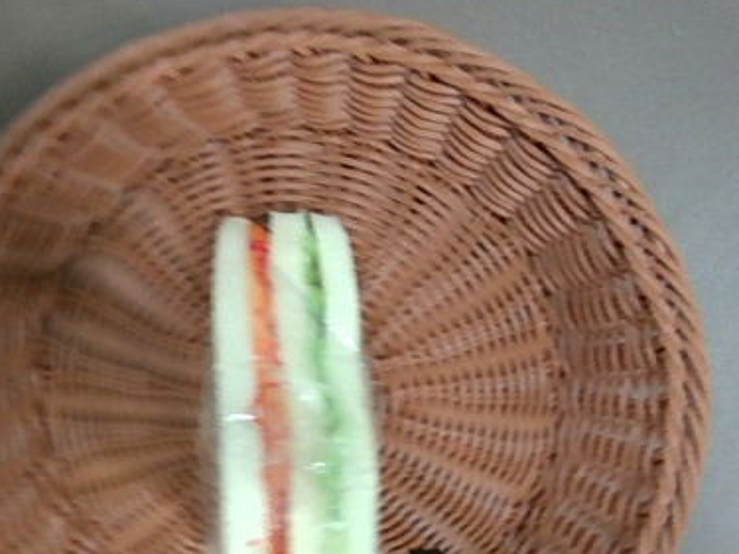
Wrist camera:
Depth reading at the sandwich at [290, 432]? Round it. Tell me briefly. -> Around 23 centimeters.
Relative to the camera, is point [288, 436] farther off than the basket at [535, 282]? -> No.
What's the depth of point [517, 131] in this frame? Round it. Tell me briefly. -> Roughly 27 centimeters.
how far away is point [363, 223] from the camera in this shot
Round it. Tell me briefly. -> Roughly 30 centimeters from the viewpoint.
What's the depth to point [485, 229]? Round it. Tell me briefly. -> Maybe 31 centimeters.
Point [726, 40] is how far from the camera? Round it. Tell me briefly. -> About 32 centimeters.
